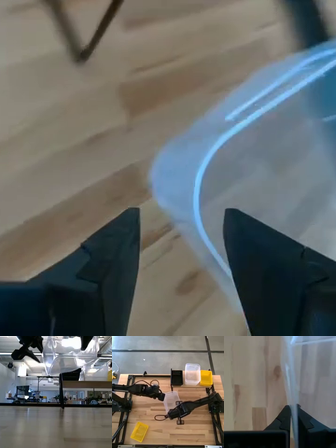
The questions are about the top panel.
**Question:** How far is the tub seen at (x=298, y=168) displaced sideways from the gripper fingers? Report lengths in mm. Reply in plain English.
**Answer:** The left/right displacement of the tub seen at (x=298, y=168) relative to the tool tip is 207 mm to the right.

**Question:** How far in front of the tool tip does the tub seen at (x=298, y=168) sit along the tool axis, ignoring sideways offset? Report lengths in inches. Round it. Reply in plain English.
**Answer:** The forward offset of the tub seen at (x=298, y=168) from the gripper's fingertips along the gripper's axis is 14 in.

